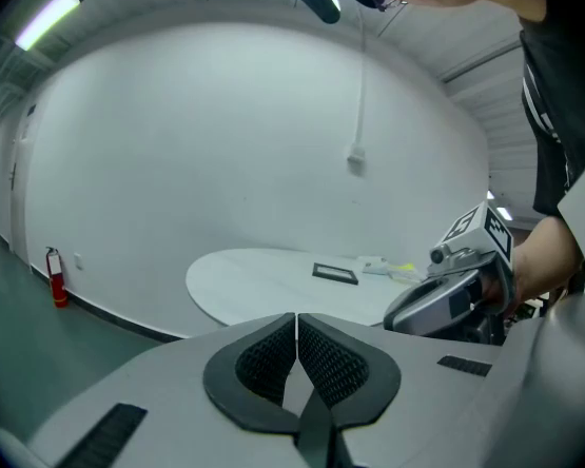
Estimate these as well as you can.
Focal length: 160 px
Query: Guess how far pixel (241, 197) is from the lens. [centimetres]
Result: I'd estimate 72.6 centimetres.
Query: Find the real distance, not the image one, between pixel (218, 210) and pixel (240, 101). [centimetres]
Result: roughly 56.5 centimetres
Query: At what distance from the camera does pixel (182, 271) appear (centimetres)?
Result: Its depth is about 72.6 centimetres.
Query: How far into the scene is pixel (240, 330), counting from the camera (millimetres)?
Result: It's about 80 millimetres away.
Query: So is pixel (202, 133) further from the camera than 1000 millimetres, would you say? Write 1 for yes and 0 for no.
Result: 0
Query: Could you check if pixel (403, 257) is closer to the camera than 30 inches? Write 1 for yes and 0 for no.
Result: 0
